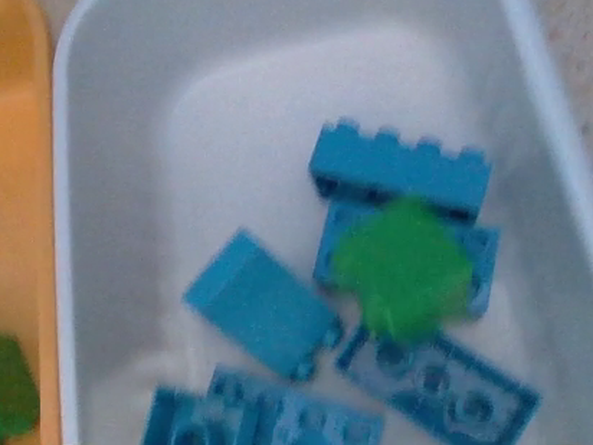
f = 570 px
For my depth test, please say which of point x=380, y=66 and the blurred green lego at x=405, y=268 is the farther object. point x=380, y=66
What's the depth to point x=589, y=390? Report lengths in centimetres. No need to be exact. 16 cm
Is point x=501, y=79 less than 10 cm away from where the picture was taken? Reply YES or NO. NO
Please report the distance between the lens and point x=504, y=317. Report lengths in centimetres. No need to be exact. 21 cm
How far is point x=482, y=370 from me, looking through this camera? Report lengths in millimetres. 183 mm
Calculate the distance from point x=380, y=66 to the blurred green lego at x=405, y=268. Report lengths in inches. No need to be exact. 4 in
